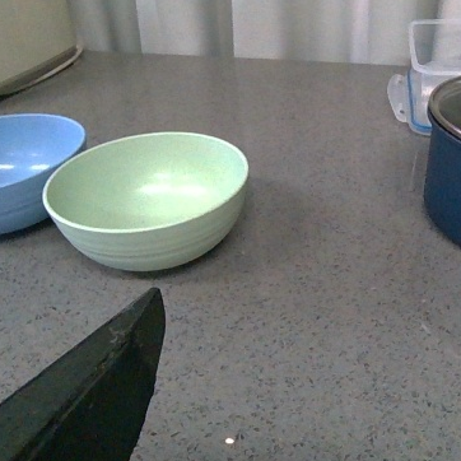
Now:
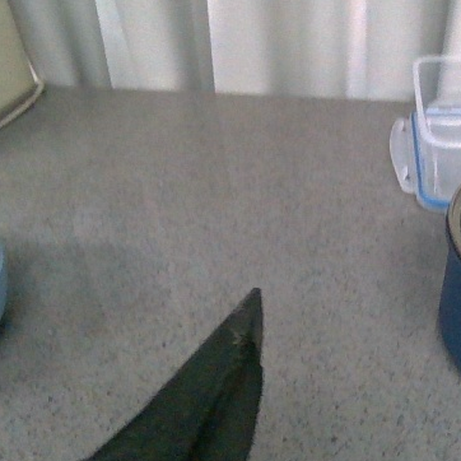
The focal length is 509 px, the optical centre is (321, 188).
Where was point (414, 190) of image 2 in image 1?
[407, 120]
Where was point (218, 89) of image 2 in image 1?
[237, 54]
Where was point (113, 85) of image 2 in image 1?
[143, 51]
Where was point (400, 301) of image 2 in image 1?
[392, 189]
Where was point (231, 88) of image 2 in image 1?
[248, 54]
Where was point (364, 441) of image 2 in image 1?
[361, 267]
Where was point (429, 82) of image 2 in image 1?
[424, 47]
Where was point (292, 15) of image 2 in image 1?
out of view
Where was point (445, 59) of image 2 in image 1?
[437, 22]
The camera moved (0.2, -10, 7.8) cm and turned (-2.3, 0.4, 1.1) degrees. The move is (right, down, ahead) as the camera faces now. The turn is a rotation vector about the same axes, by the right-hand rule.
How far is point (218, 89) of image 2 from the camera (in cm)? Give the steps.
Match in image 1: (237, 54)
Lens distortion: small
With the camera's turn undone = (237, 54) rotated by (2.3, -0.4, -1.1) degrees = (230, 33)
Parallax in y = 33 - 89 = -56 px
Pixels from centre = 33 - 188 = -155 px
Depth = (focal length * move down - pixels from centre * move ahead) / parallax = (509 * (-10) - (-155) * 7.8) / (-56) = (-5090 - (-1209)) / (-56) = -3881 / (-56) = 69.3 cm
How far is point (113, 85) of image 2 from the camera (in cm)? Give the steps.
Match in image 1: (143, 51)
Lens distortion: small
With the camera's turn undone = (143, 51) rotated by (2.3, -0.4, -1.1) degrees = (134, 32)
Parallax in y = 32 - 85 = -53 px
Pixels from centre = 32 - 188 = -156 px
Depth = (focal length * move down - pixels from centre * move ahead) / parallax = (509 * (-10) - (-156) * 7.8) / (-53) = (-5090 - (-1216.8)) / (-53) = -3873.2 / (-53) = 73.1 cm
